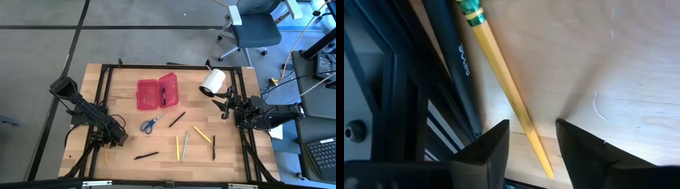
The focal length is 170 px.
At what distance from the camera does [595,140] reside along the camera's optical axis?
71 millimetres

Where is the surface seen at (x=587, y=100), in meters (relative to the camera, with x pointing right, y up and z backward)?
(0.035, -0.002, -0.081)

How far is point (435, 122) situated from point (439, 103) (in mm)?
16

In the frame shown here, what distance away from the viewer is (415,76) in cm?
8.3

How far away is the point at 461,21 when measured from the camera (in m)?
0.08

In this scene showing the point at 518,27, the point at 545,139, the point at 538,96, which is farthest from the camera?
the point at 545,139

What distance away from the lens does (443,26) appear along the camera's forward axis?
2.88 inches

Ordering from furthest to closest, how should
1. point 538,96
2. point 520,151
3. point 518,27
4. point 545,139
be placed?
point 520,151
point 545,139
point 538,96
point 518,27

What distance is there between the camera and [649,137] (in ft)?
0.29

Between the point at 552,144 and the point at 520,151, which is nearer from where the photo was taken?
the point at 552,144

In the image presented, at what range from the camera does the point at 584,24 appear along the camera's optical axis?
0.199ft

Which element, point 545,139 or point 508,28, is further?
point 545,139

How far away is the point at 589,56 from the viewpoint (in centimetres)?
6.8

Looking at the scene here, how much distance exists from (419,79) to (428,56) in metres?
0.01

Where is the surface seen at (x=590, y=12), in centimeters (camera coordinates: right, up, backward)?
(2.5, 2.7, -5.5)

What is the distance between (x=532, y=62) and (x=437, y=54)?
2.04 inches

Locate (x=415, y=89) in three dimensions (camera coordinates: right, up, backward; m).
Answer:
(-0.049, 0.003, -0.084)

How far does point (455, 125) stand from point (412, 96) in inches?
1.51

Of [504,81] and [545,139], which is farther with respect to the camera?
[545,139]

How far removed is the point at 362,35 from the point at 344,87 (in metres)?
0.02

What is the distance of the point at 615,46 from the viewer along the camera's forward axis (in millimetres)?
61

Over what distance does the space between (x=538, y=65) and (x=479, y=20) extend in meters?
0.03

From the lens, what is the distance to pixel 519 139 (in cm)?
13.4
